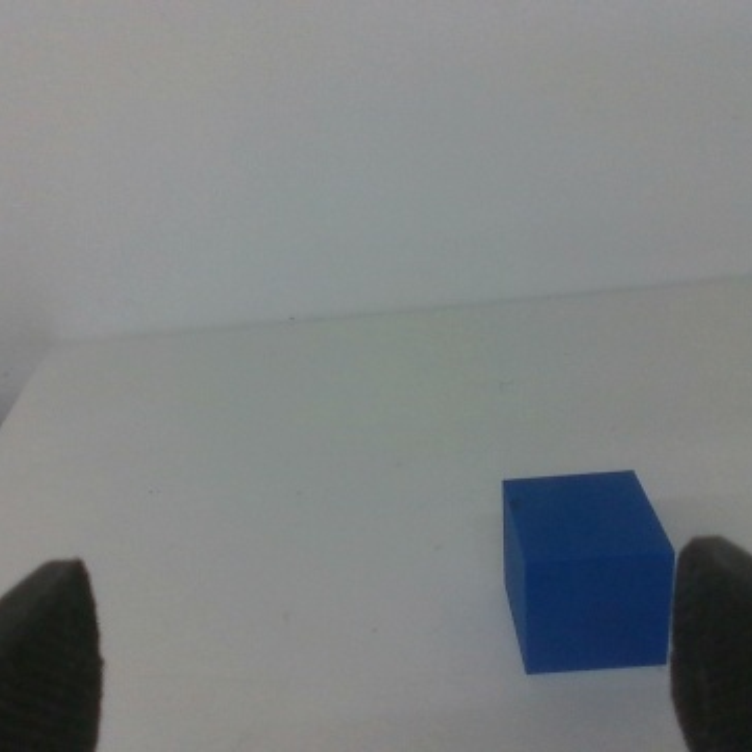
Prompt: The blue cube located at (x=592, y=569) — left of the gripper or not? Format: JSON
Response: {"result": false}

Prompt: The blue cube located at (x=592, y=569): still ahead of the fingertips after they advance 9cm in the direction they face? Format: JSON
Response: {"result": true}

